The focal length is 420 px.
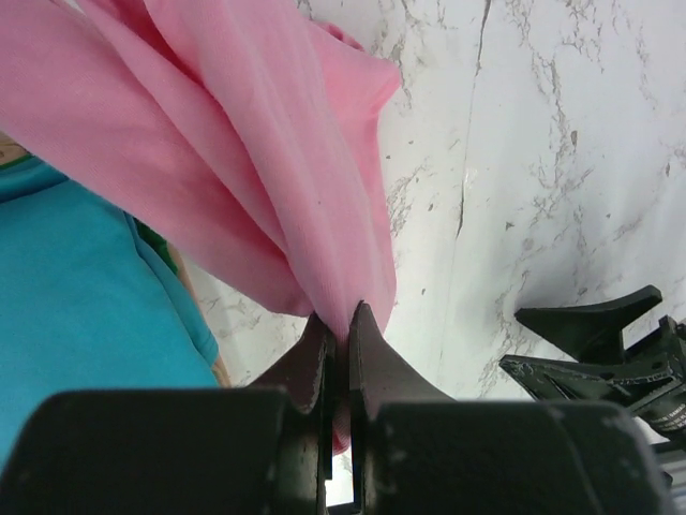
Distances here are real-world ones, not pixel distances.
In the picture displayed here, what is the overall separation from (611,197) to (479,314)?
0.179 metres

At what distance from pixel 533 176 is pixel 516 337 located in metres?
0.167

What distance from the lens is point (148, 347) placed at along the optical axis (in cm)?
26.7

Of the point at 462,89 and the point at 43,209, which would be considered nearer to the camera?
the point at 43,209

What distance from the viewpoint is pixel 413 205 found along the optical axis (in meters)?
0.365

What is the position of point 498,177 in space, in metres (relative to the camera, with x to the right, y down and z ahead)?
(0.136, -0.074, 0.380)

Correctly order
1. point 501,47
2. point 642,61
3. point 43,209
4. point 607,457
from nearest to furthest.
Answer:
point 607,457
point 43,209
point 501,47
point 642,61

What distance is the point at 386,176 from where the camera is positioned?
1.150 ft

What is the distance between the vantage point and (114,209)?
9.43 inches

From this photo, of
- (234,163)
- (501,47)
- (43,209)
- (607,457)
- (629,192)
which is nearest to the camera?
(607,457)

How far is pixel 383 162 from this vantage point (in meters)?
0.346

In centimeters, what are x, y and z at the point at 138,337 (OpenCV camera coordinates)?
(-13.2, 4.9, 26.2)

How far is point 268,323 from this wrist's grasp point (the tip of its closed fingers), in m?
0.224

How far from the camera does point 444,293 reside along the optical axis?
399 mm

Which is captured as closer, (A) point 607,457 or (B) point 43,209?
(A) point 607,457

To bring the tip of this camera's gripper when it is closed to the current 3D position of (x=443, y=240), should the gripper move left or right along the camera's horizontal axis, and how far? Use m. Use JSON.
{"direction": "right", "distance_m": 0.087}

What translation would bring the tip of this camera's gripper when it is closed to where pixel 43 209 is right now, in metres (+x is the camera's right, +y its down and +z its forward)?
(-0.162, -0.045, 0.073)

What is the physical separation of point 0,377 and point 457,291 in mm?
345

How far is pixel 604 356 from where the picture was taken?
0.390 m

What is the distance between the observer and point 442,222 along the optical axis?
37.7 cm

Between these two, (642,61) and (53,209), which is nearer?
(53,209)

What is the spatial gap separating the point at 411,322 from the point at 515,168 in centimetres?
17.0

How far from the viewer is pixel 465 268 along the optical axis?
1.305 feet

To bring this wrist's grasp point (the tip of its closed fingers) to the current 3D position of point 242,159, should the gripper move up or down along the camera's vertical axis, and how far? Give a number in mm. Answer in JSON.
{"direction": "up", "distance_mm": 50}

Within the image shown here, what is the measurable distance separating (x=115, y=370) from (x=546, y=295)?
39.3cm

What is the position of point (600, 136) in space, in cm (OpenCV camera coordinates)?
(24.0, -11.7, 39.6)

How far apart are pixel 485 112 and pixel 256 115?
29.0cm
